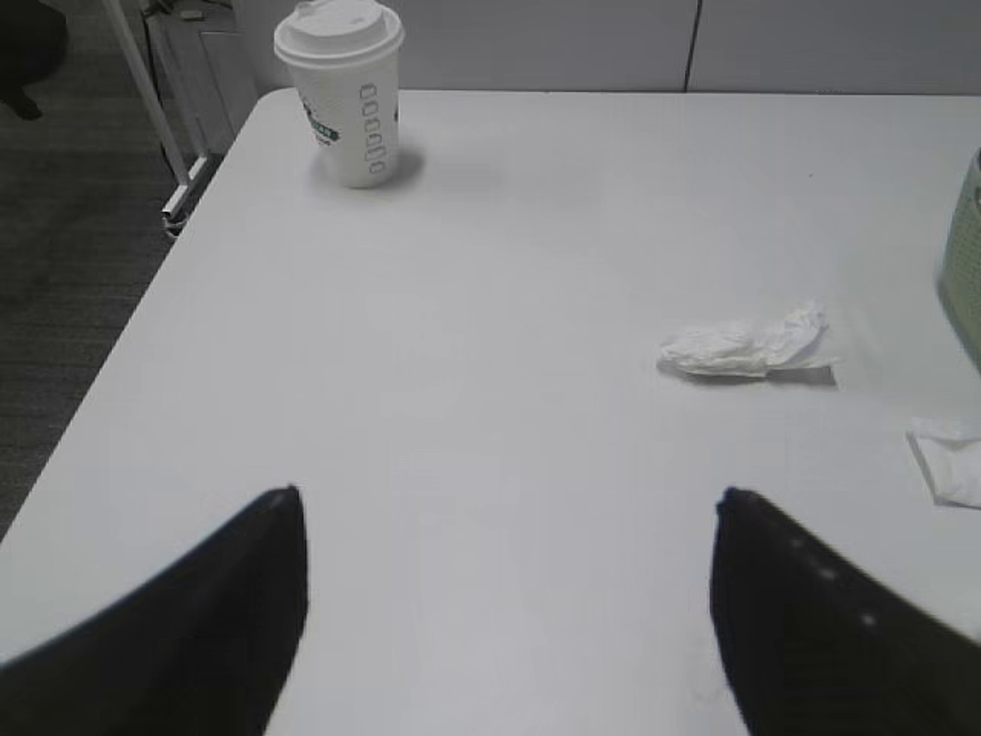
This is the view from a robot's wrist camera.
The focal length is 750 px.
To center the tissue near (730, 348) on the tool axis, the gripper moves 134 millimetres right and 83 millimetres down.
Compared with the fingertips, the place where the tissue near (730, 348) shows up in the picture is higher.
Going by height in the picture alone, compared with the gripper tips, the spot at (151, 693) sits lower.
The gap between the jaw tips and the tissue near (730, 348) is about 350 millimetres.
